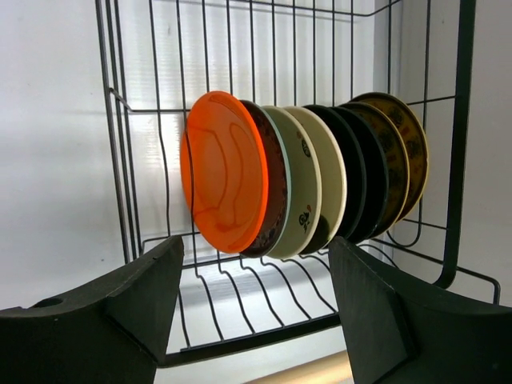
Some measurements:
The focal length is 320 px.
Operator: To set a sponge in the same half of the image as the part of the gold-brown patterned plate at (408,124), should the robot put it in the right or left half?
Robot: Right.
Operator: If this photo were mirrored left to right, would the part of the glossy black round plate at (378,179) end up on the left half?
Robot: Yes.
